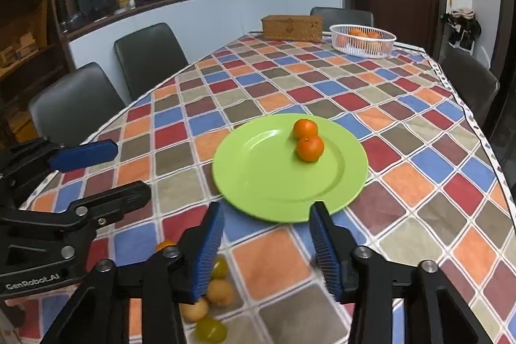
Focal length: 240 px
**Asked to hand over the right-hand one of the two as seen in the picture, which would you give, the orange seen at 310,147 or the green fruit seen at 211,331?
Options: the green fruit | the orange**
the orange

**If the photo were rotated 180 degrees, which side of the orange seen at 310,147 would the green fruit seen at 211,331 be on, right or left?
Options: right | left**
right

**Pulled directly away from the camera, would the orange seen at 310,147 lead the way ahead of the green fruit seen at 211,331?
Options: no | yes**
yes

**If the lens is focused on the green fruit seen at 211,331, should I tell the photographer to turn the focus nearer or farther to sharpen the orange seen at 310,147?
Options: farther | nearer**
farther

